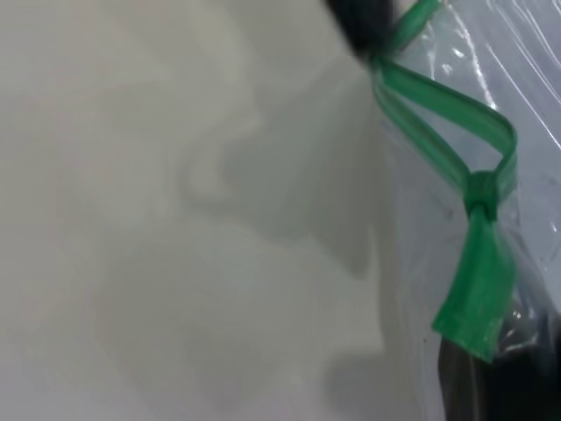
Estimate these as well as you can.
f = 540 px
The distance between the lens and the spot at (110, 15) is 14.3 inches.
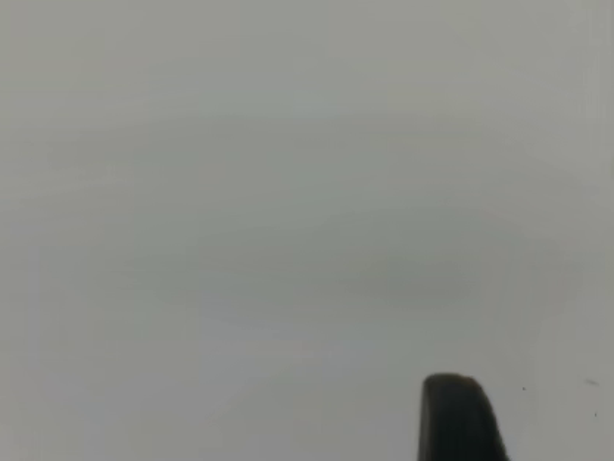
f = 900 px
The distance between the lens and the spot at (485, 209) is 20.3 inches.
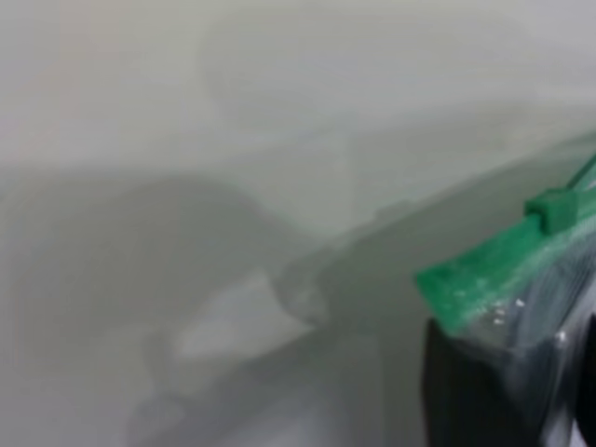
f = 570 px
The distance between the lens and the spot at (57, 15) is 4.9 inches.
